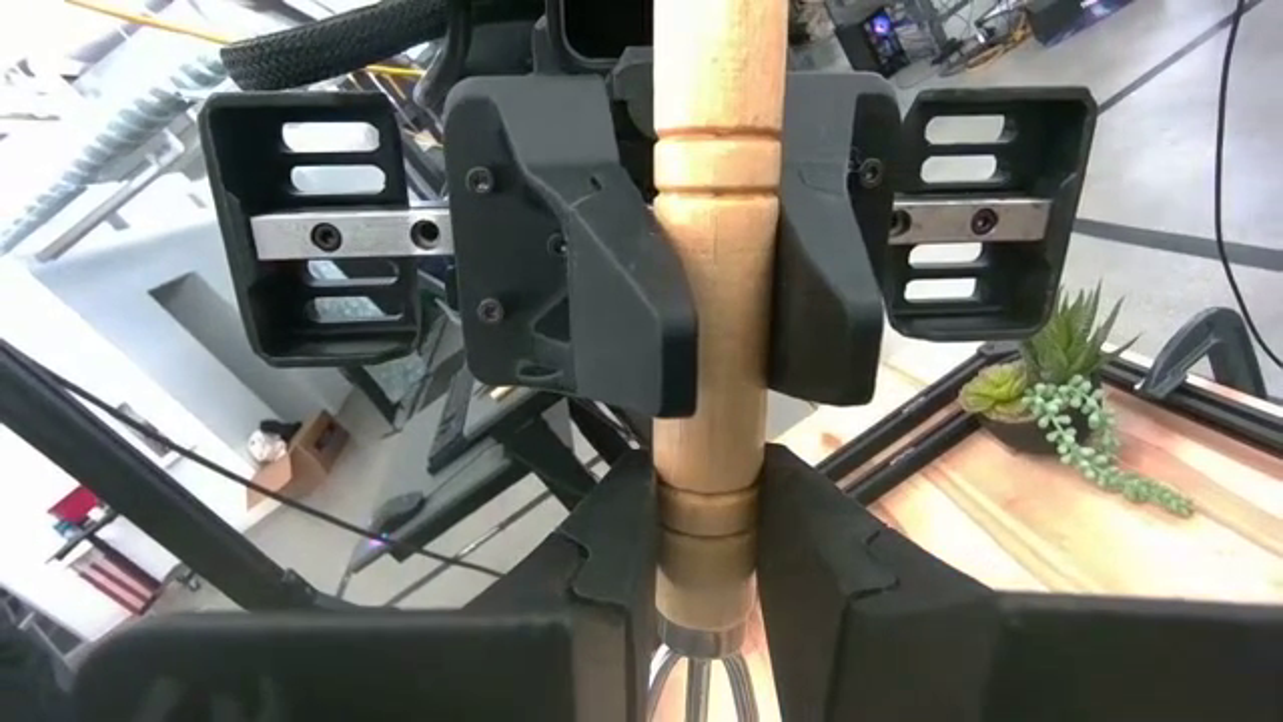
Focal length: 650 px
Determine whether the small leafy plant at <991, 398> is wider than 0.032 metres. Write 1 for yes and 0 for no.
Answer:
1
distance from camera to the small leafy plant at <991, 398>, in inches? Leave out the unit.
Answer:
22.1
